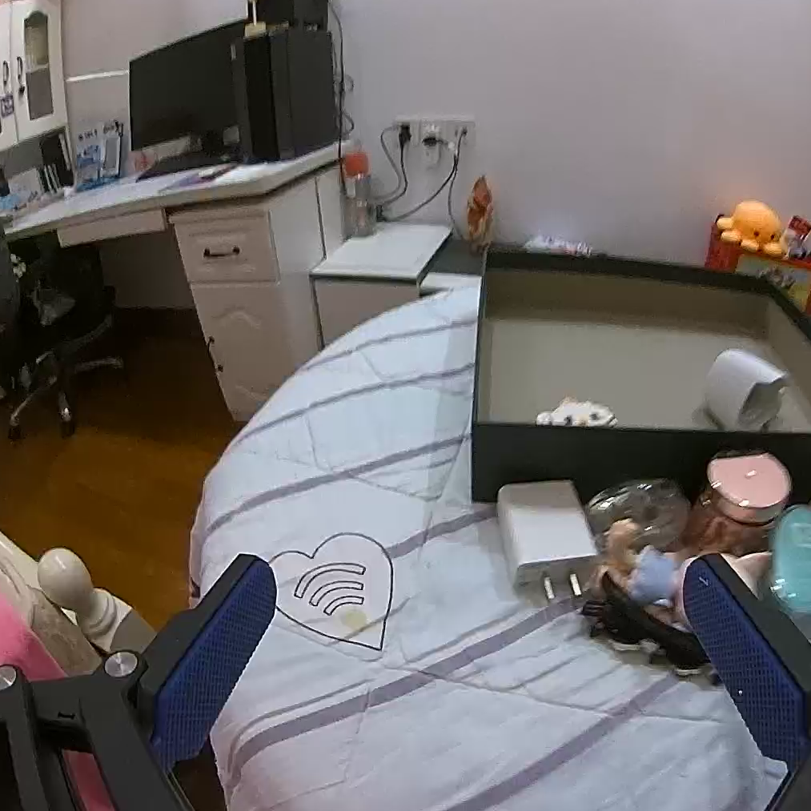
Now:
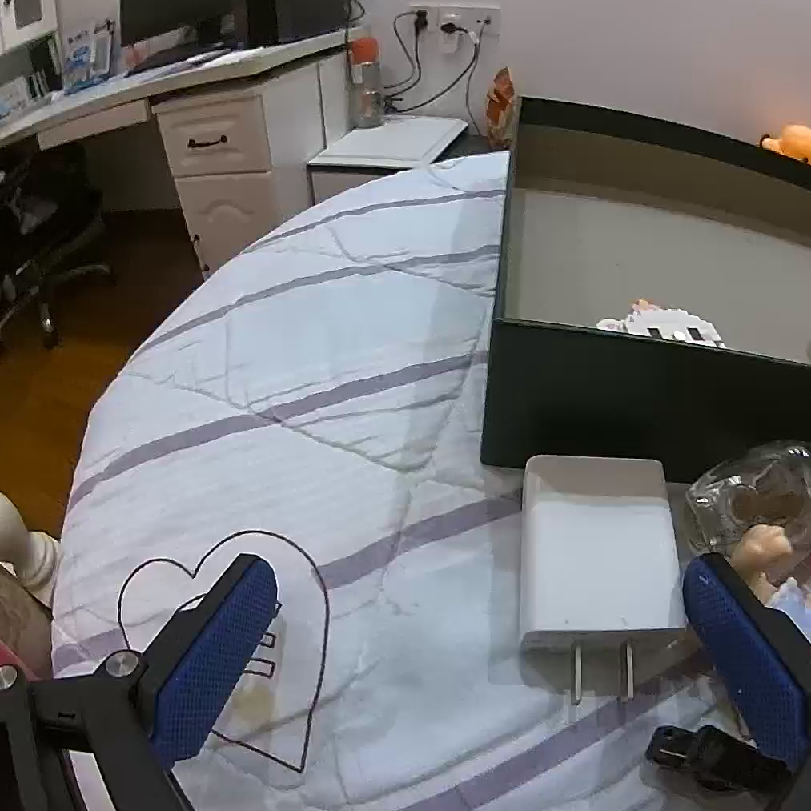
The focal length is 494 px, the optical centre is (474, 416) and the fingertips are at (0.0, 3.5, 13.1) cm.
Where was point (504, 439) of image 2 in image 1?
[483, 479]
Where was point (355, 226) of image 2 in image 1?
[380, 353]
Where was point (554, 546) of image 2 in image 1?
[521, 527]
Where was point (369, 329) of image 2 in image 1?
[399, 422]
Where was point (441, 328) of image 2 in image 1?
[443, 421]
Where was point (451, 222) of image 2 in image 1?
[443, 348]
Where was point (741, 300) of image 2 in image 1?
[643, 385]
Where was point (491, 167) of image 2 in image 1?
[469, 300]
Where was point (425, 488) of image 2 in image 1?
[440, 508]
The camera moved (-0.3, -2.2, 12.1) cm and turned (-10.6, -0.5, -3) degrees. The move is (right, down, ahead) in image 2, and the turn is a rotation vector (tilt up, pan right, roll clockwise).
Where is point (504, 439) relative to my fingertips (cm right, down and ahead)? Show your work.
Match in image 1: (483, 479)
Lens distortion: small
With the camera's turn undone = (483, 479) rotated by (10.6, 0.5, 3) degrees = (486, 388)
Disparity in y = 388 - 439 = -51 px
Pixels from centre = 388 - 416 = -28 px
Depth = (focal length * move down - pixels from centre * move ahead) / disparity = (494 * (-2.2) - (-28) * 12.1) / (-51) = (-1086.8 - (-338.8)) / (-51) = -748 / (-51) = 14.7 cm
Right of the camera = (x - centre x) * depth / focal length = (504 - 474) * 14.7 / 494 = 0.9 cm
Down from the camera = (y - centre y) * depth / focal length = (439 - 416) * 14.7 / 494 = 0.7 cm
From the fingertips = (right, down, depth) - fingertips = (0.9, 0.7, 14.7) - (0.0, 3.5, 13.1) = (0.9, -2.8, 1.6) cm
Between the fingers? no
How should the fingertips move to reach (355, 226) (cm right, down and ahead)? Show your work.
Match in image 1: (380, 353)
Lens distortion: too large to triangulate
Depth ≈ 23.9 cm
Right of the camera ≈ -6.2 cm
Down from the camera ≈ -9.9 cm
From the fingertips = (right, down, depth) - fingertips = (-6.2, -9.9, 23.9) - (0.0, 3.5, 13.1) = (-6.2, -13.4, 10.8) cm
Between the fingers? no
